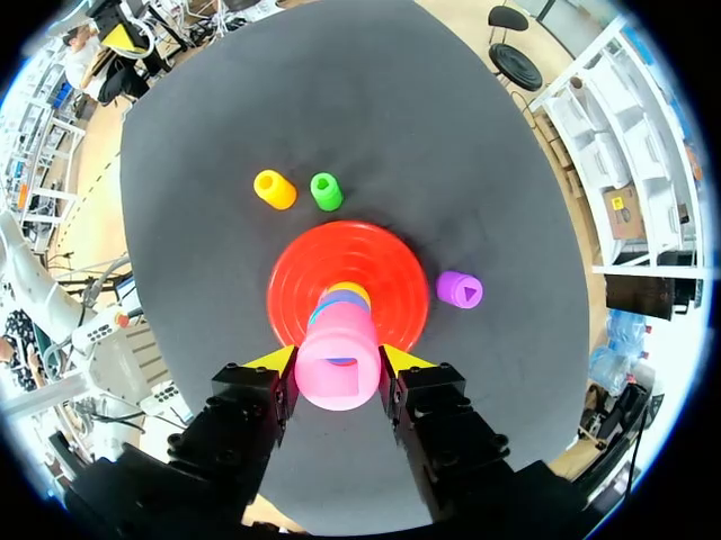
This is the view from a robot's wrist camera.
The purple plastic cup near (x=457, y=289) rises 5.1 cm from the work surface.
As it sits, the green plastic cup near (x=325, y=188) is 5.3 cm tall.
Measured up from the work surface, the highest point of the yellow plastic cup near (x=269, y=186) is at 5.4 cm.
